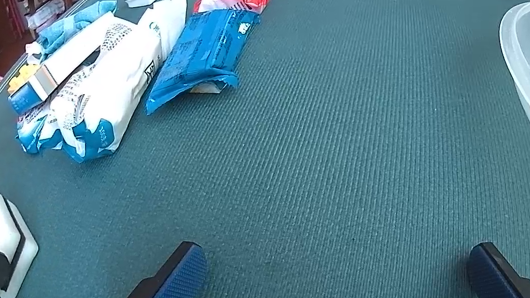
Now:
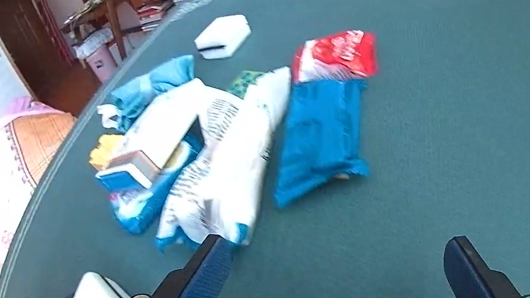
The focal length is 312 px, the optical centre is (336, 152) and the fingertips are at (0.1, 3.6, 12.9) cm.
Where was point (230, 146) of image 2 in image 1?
[115, 57]
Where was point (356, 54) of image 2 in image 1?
out of view
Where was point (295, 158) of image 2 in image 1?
[169, 71]
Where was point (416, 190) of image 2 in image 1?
[285, 103]
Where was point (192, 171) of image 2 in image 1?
[78, 76]
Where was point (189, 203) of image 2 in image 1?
[67, 102]
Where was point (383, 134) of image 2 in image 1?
[265, 56]
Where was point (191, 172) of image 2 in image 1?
[76, 77]
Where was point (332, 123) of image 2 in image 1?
[211, 40]
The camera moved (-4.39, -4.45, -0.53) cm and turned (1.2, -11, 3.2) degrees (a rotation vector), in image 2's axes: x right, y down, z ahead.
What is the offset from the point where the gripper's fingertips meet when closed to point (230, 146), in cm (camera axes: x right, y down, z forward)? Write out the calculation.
Match in image 1: (115, 57)
Lens distortion: too large to triangulate
Depth ~ 17.5 cm
Right of the camera ~ -6.2 cm
Down from the camera ~ -0.4 cm
Offset = (right, down, depth) - fingertips = (-6.2, -0.4, 17.5) - (0.1, 3.6, 12.9) = (-6.3, -4.0, 4.6) cm
Would the fingertips close on that exact spot? no
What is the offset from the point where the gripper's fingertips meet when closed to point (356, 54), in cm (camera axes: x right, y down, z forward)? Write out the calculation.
Match in image 1: out of view, so can't triangulate
Depth ~ 22.9 cm
Right of the camera ~ 1.5 cm
Down from the camera ~ -7.5 cm
Offset = (right, down, depth) - fingertips = (1.5, -7.5, 22.9) - (0.1, 3.6, 12.9) = (1.4, -11.1, 10.0) cm
Would the fingertips close on that exact spot? no
